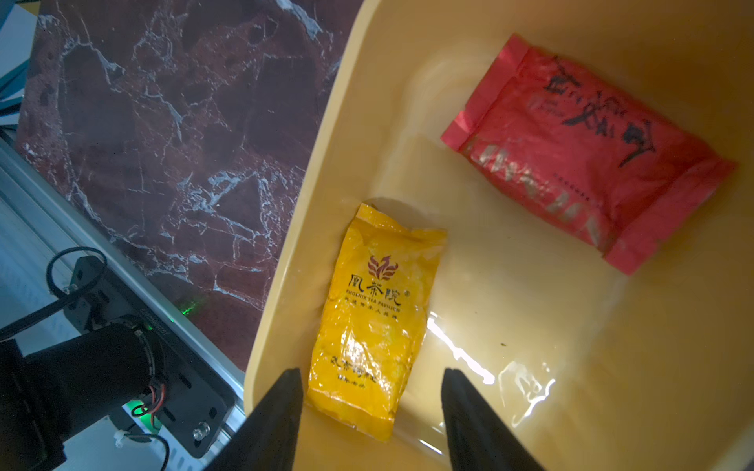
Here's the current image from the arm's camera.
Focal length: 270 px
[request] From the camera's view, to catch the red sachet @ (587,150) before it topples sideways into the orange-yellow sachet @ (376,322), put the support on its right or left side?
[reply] Left.
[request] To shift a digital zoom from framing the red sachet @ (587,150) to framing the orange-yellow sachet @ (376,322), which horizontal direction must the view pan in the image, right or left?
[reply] Left.
